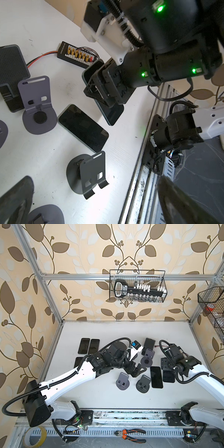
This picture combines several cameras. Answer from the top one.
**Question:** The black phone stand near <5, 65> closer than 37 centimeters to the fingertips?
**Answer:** Yes.

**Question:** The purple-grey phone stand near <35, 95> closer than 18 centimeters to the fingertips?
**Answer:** No.

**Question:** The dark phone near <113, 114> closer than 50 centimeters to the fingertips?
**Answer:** Yes.

